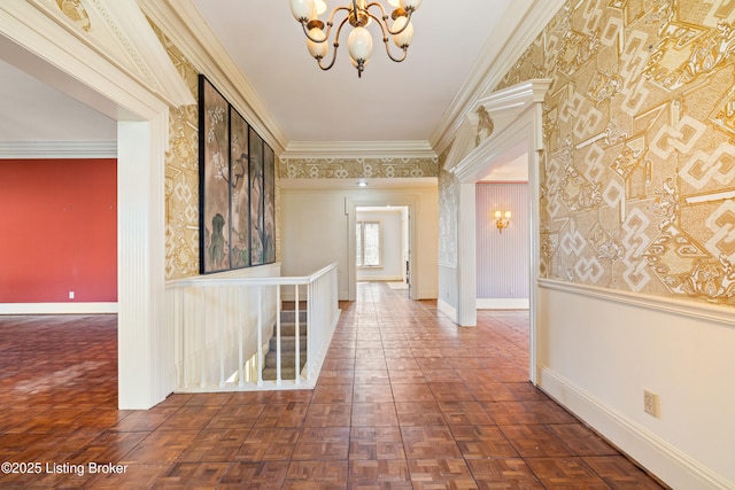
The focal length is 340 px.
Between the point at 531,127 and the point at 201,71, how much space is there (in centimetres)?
293

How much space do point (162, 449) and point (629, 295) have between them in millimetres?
2691

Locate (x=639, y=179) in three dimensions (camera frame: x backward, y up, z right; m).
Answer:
(-1.72, 0.33, 1.38)

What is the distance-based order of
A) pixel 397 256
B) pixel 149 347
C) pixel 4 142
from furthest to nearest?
pixel 397 256 → pixel 4 142 → pixel 149 347

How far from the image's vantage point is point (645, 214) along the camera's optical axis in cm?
168

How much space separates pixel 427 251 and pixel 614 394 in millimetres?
5993

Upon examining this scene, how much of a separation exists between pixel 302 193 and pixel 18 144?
4.96m

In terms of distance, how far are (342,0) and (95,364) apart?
4114 mm

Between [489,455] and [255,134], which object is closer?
[489,455]

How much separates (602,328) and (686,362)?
1.66 feet

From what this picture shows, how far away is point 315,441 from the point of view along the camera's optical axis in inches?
78.5

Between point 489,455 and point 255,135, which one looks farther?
point 255,135

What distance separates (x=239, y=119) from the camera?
403cm

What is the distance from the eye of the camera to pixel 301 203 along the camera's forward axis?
780cm

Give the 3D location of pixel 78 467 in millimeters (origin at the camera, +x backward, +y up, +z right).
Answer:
(-1767, -1163, -1508)

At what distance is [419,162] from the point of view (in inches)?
256

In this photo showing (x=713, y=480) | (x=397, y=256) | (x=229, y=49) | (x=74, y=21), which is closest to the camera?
(x=713, y=480)

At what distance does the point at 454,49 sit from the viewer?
10.7ft

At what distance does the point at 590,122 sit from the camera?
6.78 feet

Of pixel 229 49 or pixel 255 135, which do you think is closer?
pixel 229 49

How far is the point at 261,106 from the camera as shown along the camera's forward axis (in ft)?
14.6

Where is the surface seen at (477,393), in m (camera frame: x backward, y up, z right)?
(-2.66, -1.16, 0.86)

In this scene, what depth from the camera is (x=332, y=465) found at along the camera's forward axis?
1772 millimetres
